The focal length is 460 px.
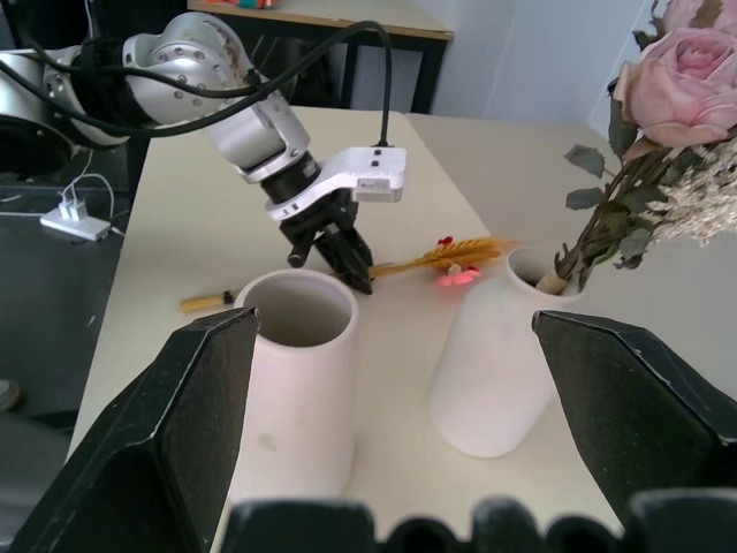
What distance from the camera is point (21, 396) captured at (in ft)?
3.537

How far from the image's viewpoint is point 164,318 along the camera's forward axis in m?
0.374

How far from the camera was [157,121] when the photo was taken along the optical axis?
326 millimetres

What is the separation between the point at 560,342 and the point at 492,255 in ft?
1.276

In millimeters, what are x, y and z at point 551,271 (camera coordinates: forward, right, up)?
(264, 109, 3)

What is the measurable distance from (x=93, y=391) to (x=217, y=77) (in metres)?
0.234

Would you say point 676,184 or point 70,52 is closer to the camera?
point 676,184

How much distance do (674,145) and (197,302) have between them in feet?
1.131

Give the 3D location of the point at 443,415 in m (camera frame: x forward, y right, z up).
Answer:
(0.315, 0.056, -0.097)

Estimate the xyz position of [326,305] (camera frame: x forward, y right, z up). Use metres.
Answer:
(0.241, -0.019, -0.016)

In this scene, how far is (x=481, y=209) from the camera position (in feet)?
1.967

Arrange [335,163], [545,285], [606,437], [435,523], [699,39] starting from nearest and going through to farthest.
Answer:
[435,523]
[606,437]
[699,39]
[545,285]
[335,163]

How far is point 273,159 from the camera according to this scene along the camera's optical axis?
35.4cm

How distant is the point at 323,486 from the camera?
261mm

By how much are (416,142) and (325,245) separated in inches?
15.37

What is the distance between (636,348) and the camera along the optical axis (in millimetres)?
72

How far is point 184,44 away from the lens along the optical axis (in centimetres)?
30.0

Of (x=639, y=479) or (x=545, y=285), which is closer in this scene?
(x=639, y=479)

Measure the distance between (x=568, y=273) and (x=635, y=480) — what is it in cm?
19.8

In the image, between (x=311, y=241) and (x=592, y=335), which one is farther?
(x=311, y=241)

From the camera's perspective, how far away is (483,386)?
0.281m

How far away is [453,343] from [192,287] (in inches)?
9.47

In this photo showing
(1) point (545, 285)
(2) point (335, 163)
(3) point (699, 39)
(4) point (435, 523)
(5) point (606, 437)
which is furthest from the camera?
(2) point (335, 163)
